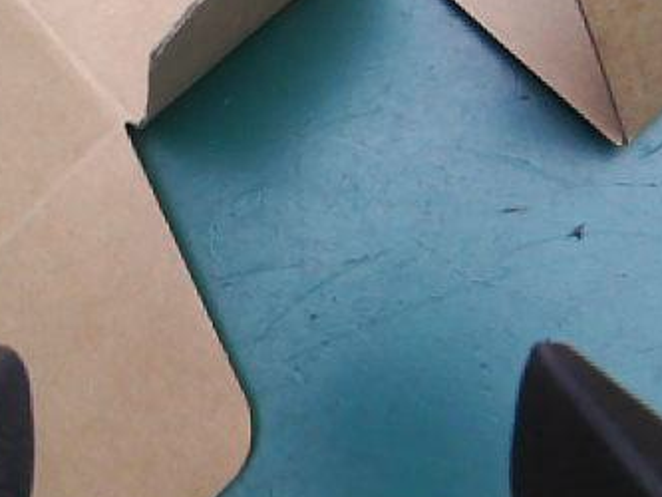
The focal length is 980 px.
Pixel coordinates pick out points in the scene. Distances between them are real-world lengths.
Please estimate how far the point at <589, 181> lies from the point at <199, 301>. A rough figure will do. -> 121 millimeters
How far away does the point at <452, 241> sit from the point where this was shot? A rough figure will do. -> 297 millimeters
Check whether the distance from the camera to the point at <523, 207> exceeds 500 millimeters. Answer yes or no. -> No
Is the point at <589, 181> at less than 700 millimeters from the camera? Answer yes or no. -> Yes
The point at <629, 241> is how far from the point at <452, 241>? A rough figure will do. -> 50 millimeters
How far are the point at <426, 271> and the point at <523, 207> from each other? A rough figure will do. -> 34 millimeters
